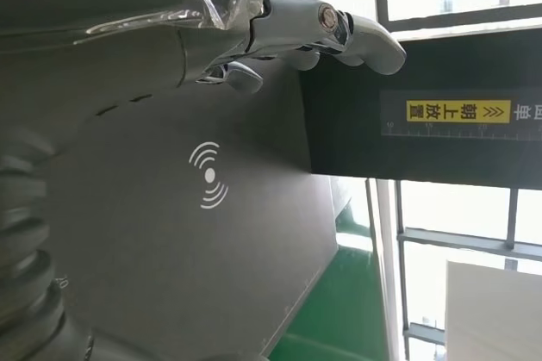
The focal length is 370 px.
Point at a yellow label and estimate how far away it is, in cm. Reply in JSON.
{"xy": [483, 111], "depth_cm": 32.8}
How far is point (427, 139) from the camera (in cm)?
35.8
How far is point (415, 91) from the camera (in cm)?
34.7
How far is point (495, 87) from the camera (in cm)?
31.8
